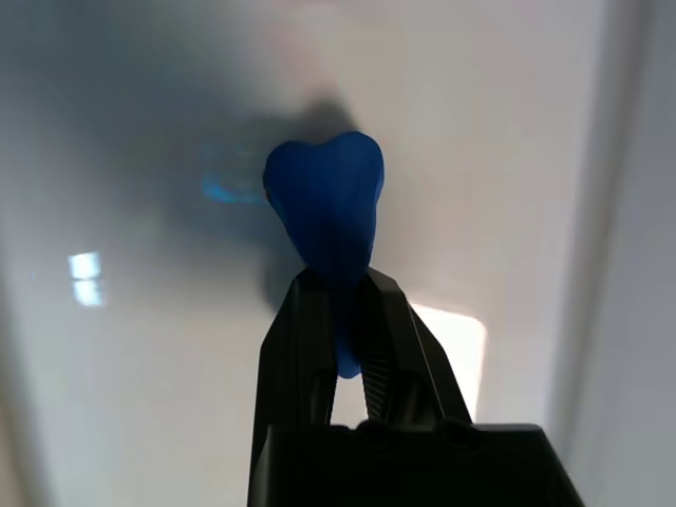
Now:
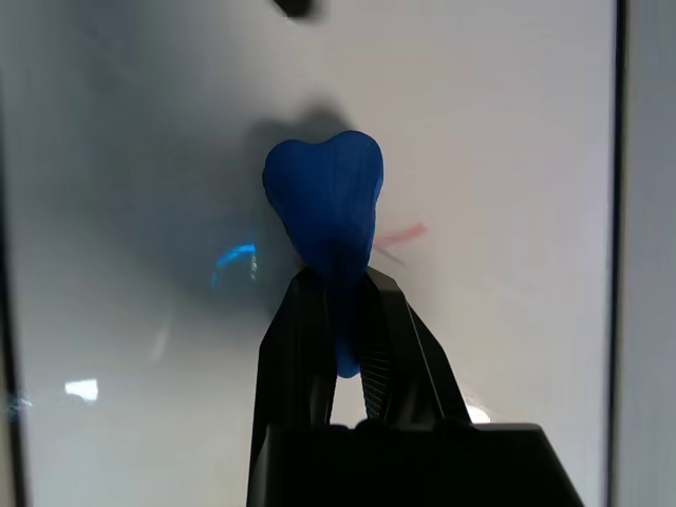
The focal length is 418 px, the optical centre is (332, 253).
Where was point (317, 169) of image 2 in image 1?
moved
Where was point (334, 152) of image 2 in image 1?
moved
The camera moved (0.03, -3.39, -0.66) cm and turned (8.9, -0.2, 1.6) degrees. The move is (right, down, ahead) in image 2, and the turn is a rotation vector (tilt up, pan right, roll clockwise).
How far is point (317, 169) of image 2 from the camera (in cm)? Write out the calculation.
Same point in image 1: it moved, so can't triangulate
Depth ≈ 12.1 cm
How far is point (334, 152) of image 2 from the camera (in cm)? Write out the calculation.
Same point in image 1: it moved, so can't triangulate
Depth ≈ 12.2 cm
